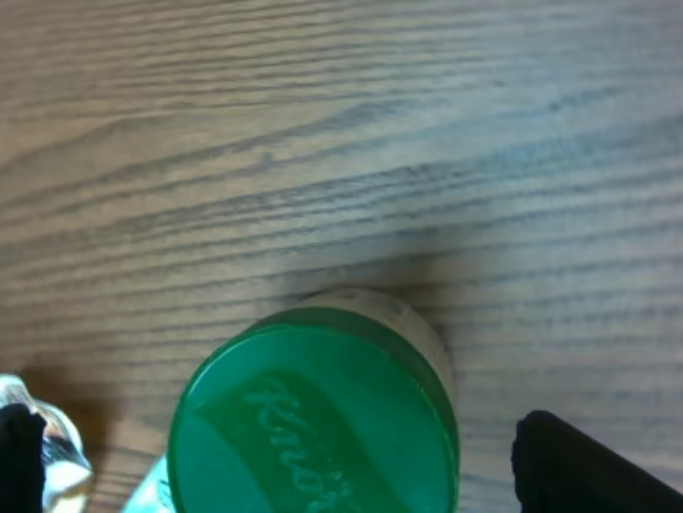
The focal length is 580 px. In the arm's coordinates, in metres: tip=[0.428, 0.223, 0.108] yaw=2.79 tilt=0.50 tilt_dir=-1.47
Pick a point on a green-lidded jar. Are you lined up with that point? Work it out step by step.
Green-lidded jar: at (315, 441)
Spot straight below the gripper: (323, 393)
Gap right in the image ≈ -0.002 m
Gap up in the image ≈ -0.010 m
Image right, in the arm's axes = (cos(yaw), sin(yaw)) = (cos(2.79), sin(2.79)) = (-0.939, 0.344)
Image up, in the arm's axes = (-sin(yaw), cos(yaw)) = (-0.344, -0.939)
Move = gap right × image right + gap up × image up = -0.002 × (-0.939, 0.344) + (-0.010) × (-0.344, -0.939) = (0.005, 0.009) m
Target = tip + move = (0.428, 0.223) + (0.005, 0.009) = (0.433, 0.232) m
Length of the move = √(0.005² + 0.009²) = 0.010 m
Lined up (within 0.02 m)? 0.010 < 0.02, so yes
